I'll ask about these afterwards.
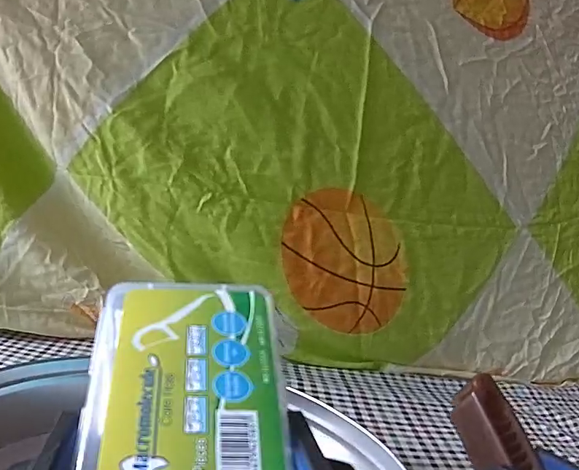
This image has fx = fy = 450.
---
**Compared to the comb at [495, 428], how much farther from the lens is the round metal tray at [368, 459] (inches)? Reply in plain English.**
3.4 in.

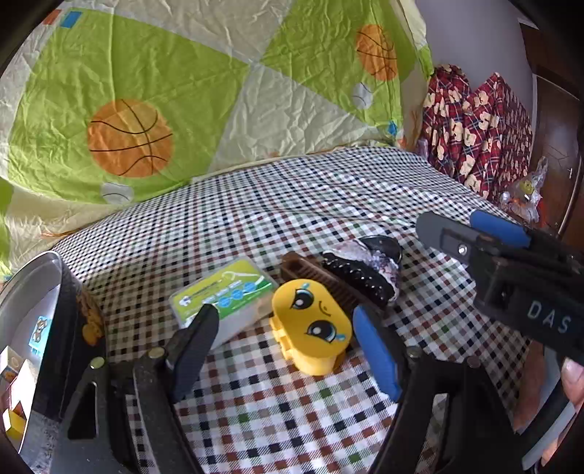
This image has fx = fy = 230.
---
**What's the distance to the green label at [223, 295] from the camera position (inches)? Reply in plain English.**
Roughly 6.1 in from the viewpoint.

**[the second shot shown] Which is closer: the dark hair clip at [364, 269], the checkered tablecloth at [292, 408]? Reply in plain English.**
The checkered tablecloth, it seems.

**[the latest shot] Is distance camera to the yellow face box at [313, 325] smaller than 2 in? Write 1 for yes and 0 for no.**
0

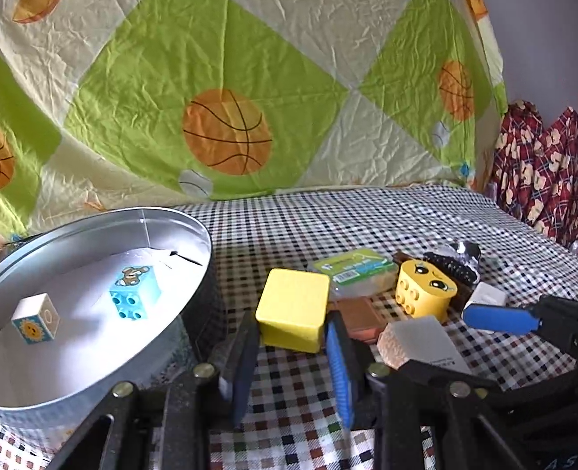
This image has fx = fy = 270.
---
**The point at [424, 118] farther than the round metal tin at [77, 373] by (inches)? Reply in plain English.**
About 15.2 in further away.

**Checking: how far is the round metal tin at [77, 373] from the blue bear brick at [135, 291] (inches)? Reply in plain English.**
It's about 3.3 in.

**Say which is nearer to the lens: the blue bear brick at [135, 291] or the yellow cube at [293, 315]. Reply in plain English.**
The yellow cube is the nearer one.

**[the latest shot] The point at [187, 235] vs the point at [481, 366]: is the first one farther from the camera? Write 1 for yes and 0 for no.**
1

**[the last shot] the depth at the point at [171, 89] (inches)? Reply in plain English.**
Around 14.6 in.

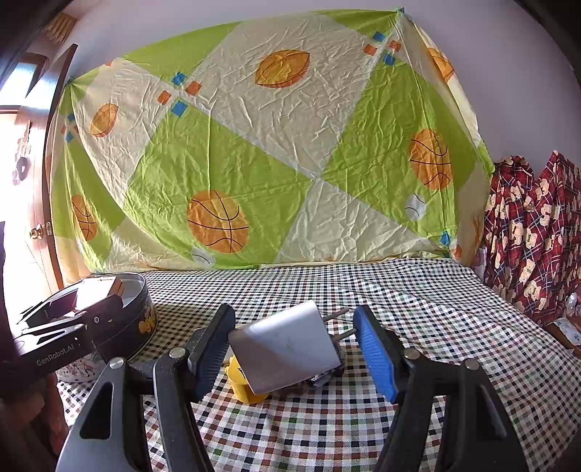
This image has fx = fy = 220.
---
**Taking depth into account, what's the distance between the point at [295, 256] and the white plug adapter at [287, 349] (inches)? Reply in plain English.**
Looks like 17.4 in.

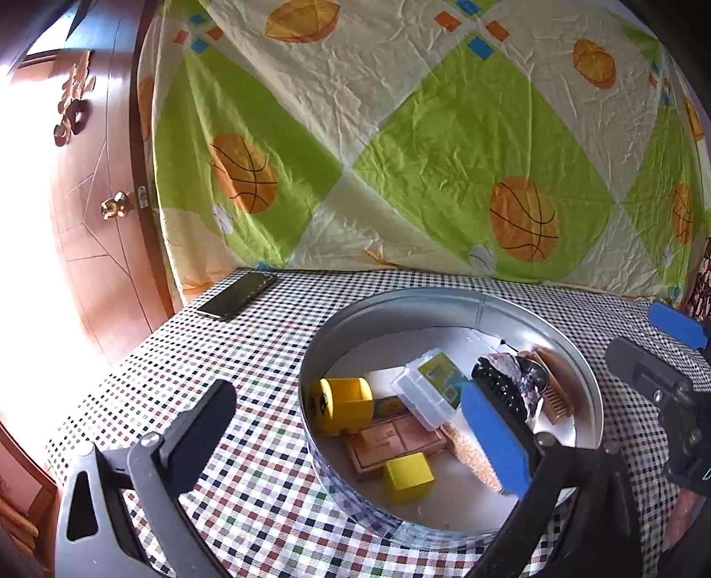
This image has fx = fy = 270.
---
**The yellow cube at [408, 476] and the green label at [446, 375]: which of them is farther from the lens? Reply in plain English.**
the green label

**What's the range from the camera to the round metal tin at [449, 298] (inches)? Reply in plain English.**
It's roughly 12.3 in from the lens.

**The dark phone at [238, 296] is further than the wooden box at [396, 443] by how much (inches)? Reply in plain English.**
by 10.1 in

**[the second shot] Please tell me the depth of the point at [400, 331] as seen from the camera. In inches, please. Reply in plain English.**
Looks like 5.7 in.

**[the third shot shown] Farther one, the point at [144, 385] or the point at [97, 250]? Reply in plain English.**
The point at [97, 250] is more distant.

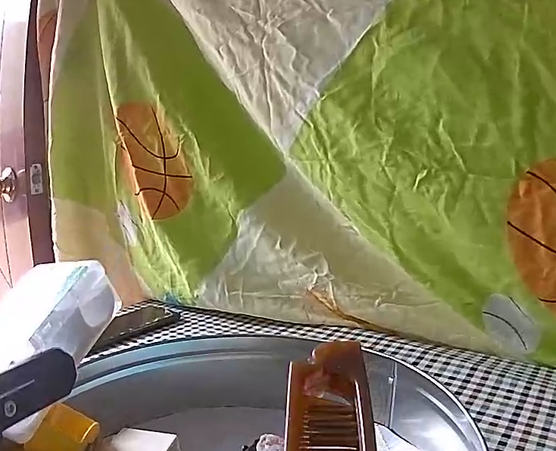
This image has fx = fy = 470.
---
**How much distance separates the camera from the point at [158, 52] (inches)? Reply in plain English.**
Somewhere near 23.2 in.

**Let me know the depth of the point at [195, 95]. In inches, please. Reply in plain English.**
Somewhere near 22.4 in.

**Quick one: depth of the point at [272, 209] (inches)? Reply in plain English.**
Somewhere near 21.2 in.

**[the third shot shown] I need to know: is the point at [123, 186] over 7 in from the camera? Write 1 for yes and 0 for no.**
1

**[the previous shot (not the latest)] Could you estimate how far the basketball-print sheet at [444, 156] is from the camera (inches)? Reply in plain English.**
14.4 in, roughly.

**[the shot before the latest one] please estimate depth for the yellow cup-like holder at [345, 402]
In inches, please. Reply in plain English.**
7.0 in, roughly.

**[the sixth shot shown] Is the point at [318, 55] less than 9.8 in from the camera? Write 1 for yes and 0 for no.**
0

